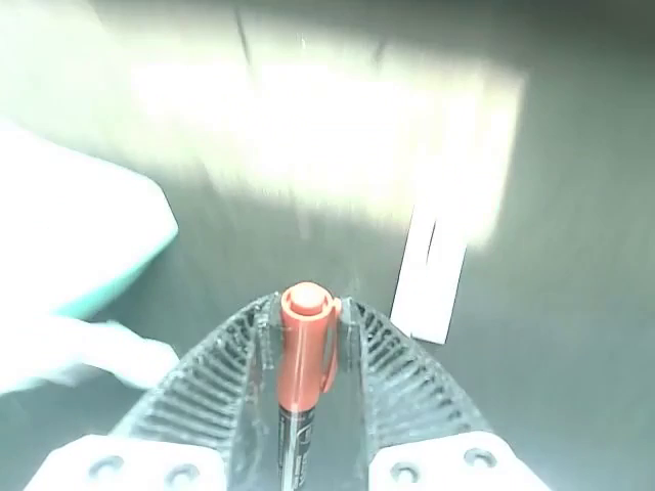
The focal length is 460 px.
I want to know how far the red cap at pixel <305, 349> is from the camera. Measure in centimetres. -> 13.4 centimetres
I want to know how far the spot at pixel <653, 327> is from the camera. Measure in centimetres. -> 29.2 centimetres
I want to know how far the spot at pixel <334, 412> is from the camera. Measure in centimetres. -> 26.4 centimetres
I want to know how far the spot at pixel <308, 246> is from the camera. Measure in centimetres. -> 28.5 centimetres
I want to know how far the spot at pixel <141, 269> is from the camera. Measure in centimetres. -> 26.9 centimetres
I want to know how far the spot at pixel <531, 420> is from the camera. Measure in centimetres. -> 27.8 centimetres
